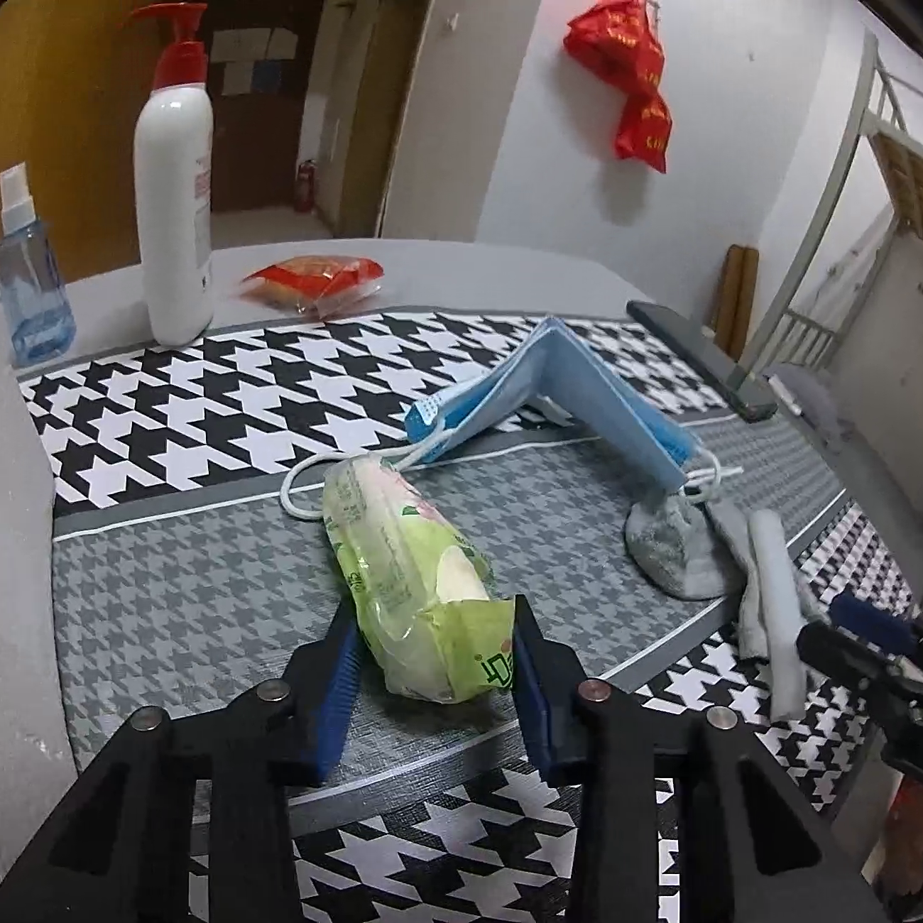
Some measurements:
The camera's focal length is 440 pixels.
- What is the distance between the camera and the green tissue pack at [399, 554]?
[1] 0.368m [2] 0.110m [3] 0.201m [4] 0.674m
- 2
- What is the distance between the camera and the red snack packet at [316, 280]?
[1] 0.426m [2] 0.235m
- 2
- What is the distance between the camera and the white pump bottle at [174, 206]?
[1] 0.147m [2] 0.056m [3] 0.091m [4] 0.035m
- 1
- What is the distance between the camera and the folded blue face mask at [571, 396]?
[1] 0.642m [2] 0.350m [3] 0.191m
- 3
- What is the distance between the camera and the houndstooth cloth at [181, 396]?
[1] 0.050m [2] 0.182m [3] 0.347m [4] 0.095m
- 2
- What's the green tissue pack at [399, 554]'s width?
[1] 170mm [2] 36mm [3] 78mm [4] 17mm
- 2
